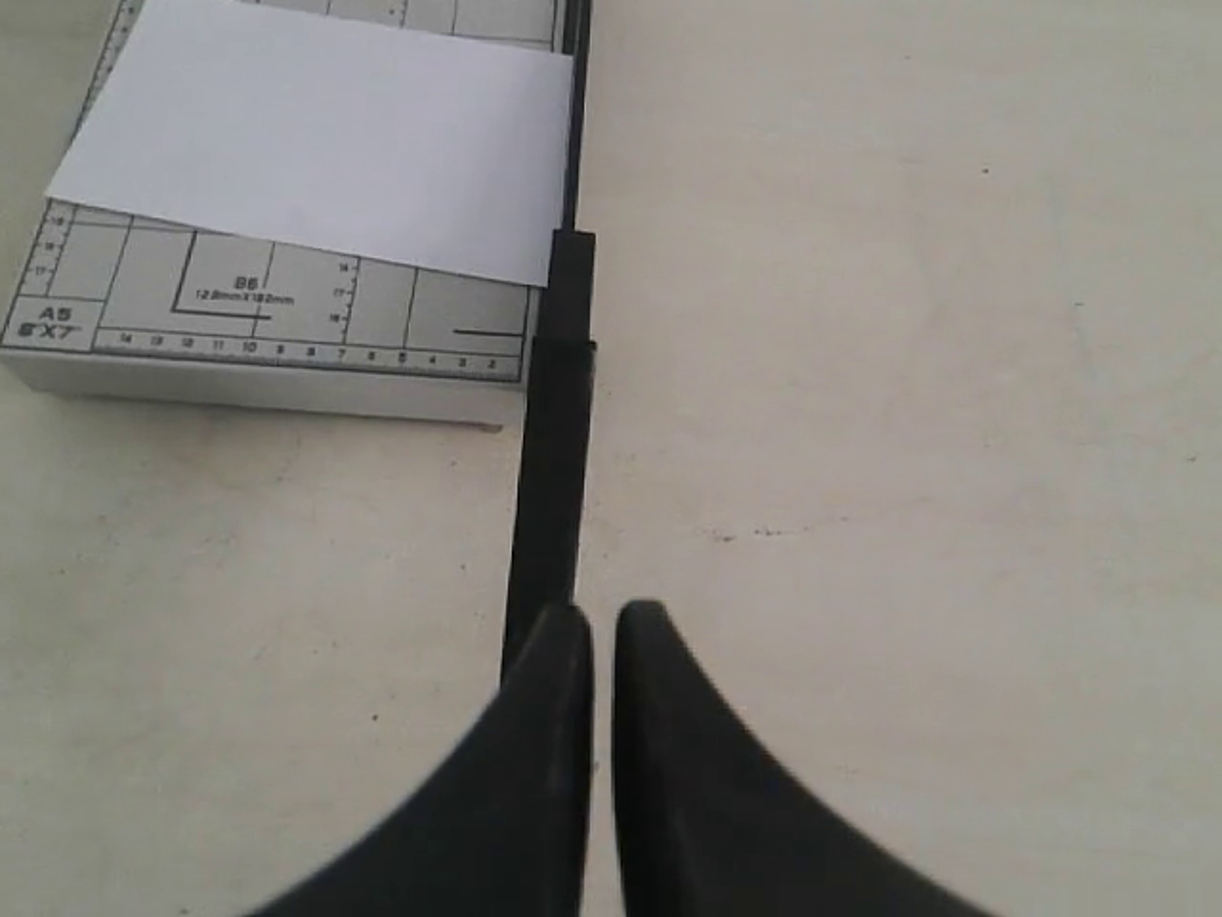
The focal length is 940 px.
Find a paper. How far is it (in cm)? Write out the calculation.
Pixel: (243, 119)
Opposite edges: (99, 95), (562, 173)
Size in pixels = sqrt((562 - 99)^2 + (173 - 95)^2) = 470 px
True size: about 17.9 cm
Depth = focal length * true size / size in pixels = 940 * 17.9 / 470 = 35.8 cm
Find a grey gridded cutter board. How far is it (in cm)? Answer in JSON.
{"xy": [134, 306], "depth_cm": 32.4}
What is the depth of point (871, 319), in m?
0.38
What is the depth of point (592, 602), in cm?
32.5
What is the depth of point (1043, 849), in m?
0.30
